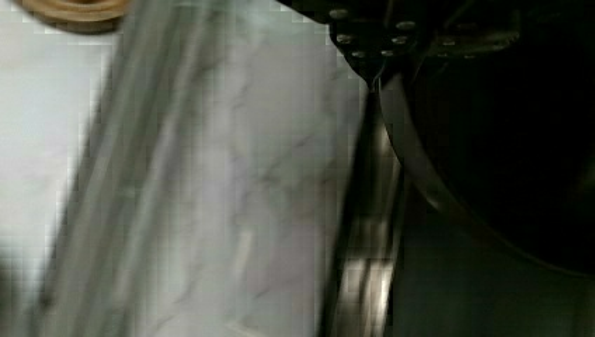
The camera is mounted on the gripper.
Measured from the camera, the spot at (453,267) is 31.1 centimetres away.
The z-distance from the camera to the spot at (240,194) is 30.9 centimetres.
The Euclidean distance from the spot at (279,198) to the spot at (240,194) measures 2.9 centimetres.
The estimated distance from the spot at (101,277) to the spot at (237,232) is 11.2 centimetres.
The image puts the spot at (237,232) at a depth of 30.5 centimetres.
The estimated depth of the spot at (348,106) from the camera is 33.8 centimetres.
